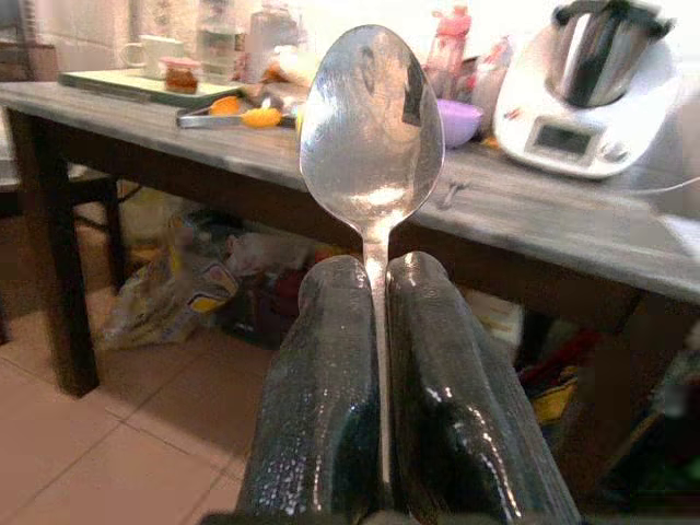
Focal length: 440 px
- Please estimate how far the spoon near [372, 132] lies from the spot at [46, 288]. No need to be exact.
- 104 cm
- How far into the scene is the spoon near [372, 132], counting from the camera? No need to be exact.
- 12 cm
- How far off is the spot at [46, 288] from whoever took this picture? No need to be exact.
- 93 cm
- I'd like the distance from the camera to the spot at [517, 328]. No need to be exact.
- 108 cm
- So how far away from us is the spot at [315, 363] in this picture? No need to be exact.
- 6 cm
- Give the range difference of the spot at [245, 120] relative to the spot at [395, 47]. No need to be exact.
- 68 cm
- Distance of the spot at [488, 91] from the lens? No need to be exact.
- 103 cm
